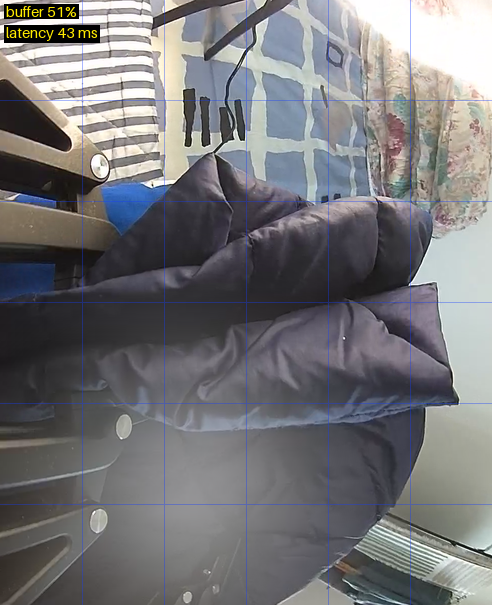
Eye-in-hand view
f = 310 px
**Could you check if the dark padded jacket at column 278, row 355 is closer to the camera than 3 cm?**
no

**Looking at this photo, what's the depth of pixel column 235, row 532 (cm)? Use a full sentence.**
From where the picture was taken, pixel column 235, row 532 is about 17.0 cm away.

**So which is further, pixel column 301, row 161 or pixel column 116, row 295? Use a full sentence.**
Between pixel column 301, row 161 and pixel column 116, row 295, the object deeper in the scene is pixel column 301, row 161.

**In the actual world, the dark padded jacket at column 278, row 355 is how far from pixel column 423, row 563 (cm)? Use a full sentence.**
The distance of the dark padded jacket at column 278, row 355 from pixel column 423, row 563 is about 194.0 cm.

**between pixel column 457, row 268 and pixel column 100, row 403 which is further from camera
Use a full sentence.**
As for pixel column 457, row 268 and pixel column 100, row 403, the farther away is pixel column 457, row 268.

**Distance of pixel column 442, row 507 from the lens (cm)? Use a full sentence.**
The distance between the lens and pixel column 442, row 507 is 130.3 cm.

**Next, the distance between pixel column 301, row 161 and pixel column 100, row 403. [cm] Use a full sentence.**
Pixel column 301, row 161 and pixel column 100, row 403 sit about 52.6 cm from each other.

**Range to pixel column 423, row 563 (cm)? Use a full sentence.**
The z-distance from the camera to pixel column 423, row 563 is 103.9 cm.

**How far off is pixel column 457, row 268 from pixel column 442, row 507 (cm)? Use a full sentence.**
The distance of pixel column 442, row 507 from pixel column 457, row 268 is about 144.1 cm.

